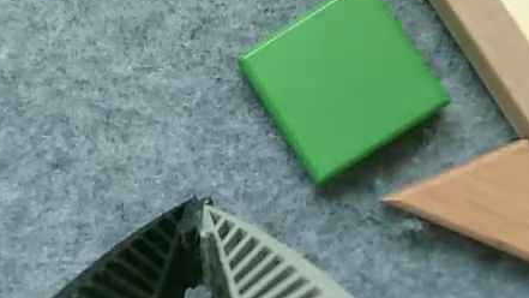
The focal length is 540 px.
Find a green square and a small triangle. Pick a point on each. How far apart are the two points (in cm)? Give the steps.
Green square: pixel (342, 77), depth ≈ 12.2 cm
Small triangle: pixel (499, 207), depth ≈ 11.7 cm
Offset in the image plane ≈ 4.3 cm
Depth offset = 12.2 - 11.7 = 0.5 cm
Total distance = √(offset in the image plane² + depth offset²) = √(4.3² + 0.5²) = 4.3 cm
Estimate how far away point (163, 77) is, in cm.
13.6
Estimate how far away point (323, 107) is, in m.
0.122
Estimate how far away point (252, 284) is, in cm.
9.7
